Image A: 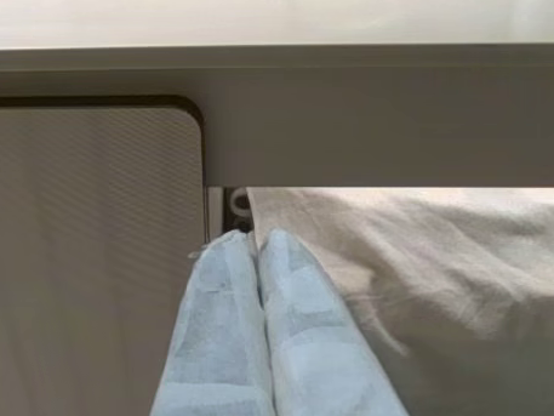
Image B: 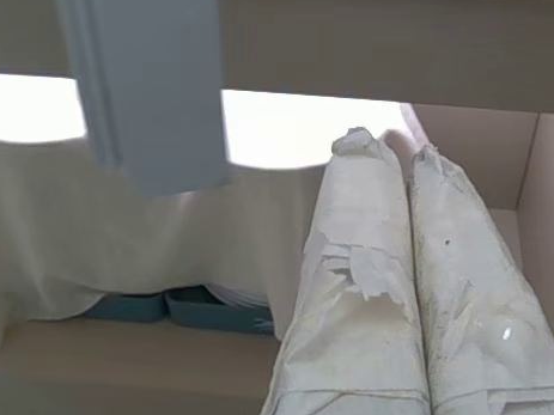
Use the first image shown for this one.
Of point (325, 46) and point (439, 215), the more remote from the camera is point (439, 215).
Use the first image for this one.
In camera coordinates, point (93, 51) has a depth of 47.5 cm.
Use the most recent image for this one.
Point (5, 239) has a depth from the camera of 86.0 cm.
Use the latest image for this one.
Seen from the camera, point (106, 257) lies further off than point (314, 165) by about 11.6 cm.
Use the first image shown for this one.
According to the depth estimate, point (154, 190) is 52.8 cm from the camera.
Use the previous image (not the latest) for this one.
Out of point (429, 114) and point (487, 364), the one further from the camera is point (487, 364).
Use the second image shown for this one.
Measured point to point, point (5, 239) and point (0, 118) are 13.2 cm apart.
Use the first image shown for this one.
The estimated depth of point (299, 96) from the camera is 50.5 cm.
